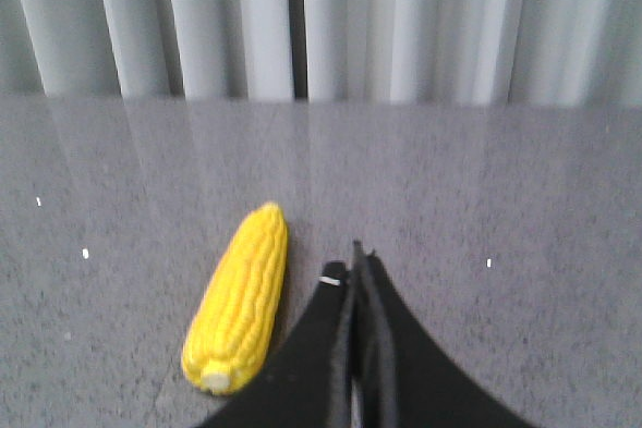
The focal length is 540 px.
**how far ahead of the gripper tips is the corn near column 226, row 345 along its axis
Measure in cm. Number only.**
15.8

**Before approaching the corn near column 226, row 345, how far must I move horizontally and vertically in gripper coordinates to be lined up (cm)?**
left: 7.4; down: 14.5

